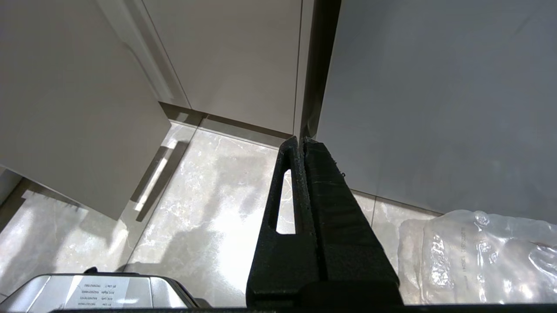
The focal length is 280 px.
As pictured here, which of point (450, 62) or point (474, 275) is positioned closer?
point (450, 62)

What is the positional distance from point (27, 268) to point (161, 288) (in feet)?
1.888

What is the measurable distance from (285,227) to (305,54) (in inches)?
18.55

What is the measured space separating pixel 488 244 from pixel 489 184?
0.162 meters

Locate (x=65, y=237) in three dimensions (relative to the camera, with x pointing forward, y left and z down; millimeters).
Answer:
(804, 621, 232)

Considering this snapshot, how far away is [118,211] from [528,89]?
2.787 feet

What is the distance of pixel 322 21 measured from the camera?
0.480 metres

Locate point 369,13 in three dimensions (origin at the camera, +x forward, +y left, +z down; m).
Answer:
(0.336, -0.109, -0.175)

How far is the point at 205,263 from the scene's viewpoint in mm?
769

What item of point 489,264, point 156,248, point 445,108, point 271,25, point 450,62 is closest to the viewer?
point 450,62

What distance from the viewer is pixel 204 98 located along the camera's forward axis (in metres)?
0.787

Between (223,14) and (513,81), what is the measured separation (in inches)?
18.11

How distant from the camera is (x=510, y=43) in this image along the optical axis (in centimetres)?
31.0

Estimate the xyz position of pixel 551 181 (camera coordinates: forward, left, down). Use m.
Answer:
(0.489, -0.484, 0.043)

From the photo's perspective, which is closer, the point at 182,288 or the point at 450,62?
the point at 450,62

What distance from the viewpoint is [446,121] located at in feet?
1.480

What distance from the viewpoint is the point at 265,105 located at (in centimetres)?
73.4

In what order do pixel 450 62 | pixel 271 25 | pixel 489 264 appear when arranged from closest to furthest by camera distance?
pixel 450 62
pixel 271 25
pixel 489 264

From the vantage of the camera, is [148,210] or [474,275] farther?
[148,210]

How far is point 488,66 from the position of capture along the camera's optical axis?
34.2cm

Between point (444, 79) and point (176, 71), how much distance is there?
0.598m

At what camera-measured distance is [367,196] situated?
33.95 inches

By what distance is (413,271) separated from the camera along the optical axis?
77.6 cm
